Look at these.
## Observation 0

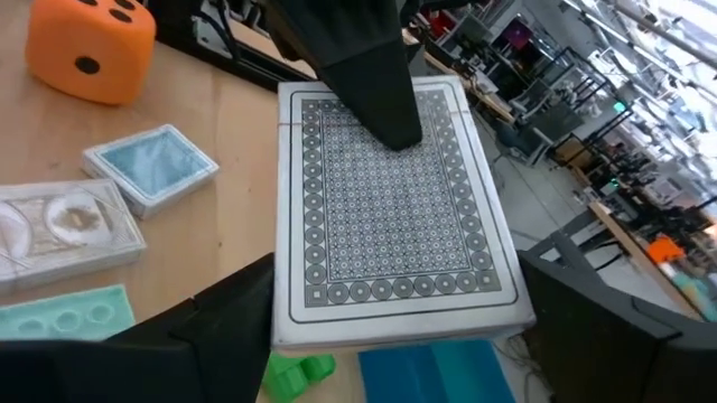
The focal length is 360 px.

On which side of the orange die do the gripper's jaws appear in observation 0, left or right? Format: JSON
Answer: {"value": "right"}
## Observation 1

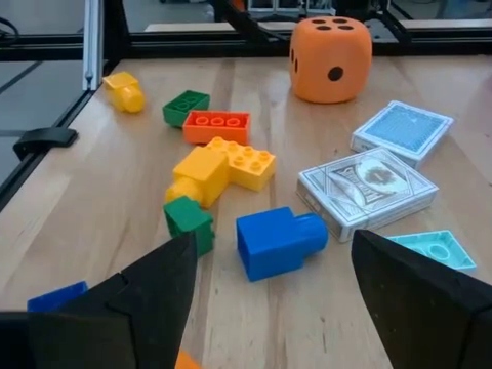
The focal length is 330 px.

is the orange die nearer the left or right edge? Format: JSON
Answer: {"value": "right"}
